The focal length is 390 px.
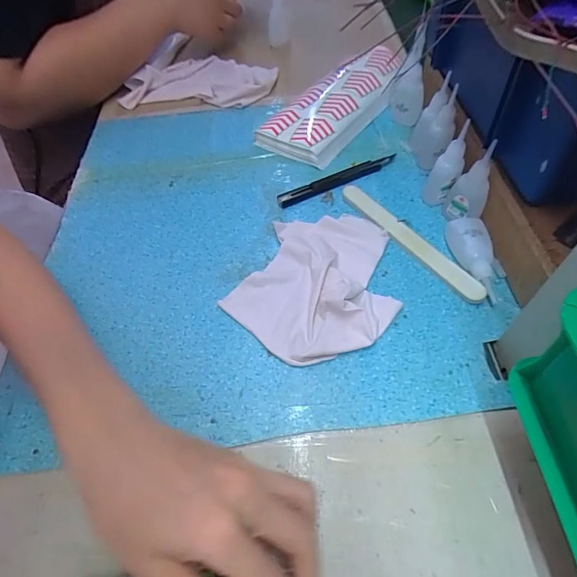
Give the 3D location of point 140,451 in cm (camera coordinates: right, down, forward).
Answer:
(-7.8, 8.6, 20.6)

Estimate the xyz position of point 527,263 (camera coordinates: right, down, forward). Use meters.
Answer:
(0.190, -0.020, 0.313)

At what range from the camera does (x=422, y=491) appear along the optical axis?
10.35 inches

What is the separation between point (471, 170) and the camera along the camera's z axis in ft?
1.139

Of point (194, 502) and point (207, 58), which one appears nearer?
point (194, 502)

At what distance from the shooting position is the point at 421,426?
28.5 centimetres

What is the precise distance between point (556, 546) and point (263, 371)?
8.61 inches

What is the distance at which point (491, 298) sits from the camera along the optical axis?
333 millimetres

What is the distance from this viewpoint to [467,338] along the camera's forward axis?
32.1cm

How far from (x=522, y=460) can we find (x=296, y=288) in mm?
210

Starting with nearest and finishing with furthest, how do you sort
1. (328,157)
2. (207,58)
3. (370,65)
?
(328,157) → (370,65) → (207,58)

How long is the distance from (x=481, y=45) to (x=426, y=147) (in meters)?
0.100

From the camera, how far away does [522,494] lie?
0.844 feet

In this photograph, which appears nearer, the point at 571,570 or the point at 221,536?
the point at 221,536

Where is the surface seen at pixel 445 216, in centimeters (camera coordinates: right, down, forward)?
(15.6, -7.2, 39.2)

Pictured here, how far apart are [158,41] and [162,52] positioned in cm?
1.6

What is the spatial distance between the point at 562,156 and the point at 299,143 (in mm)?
264

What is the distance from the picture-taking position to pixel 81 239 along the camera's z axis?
1.331 ft

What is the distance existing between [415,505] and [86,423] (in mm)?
210

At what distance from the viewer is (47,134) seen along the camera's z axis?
607 mm

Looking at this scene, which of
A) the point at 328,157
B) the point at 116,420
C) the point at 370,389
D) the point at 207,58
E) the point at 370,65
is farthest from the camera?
the point at 207,58

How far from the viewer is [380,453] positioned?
0.277 meters

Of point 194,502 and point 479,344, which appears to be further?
point 479,344
